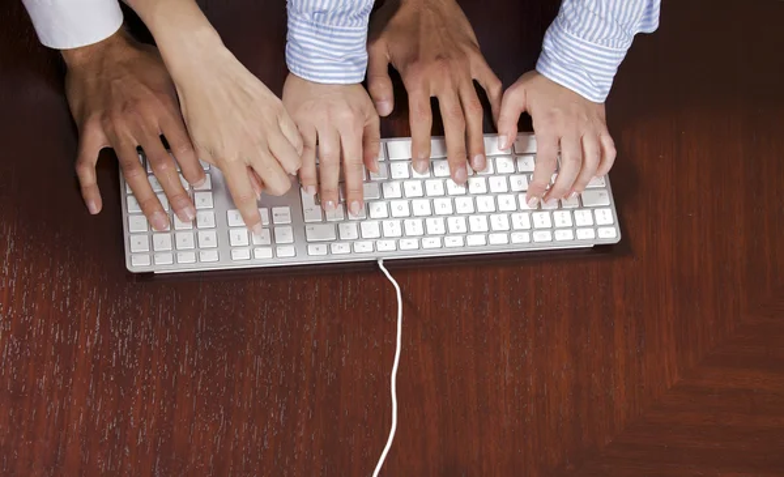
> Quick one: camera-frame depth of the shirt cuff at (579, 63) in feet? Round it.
4ft
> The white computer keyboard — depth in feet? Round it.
4ft
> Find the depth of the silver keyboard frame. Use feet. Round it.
4ft
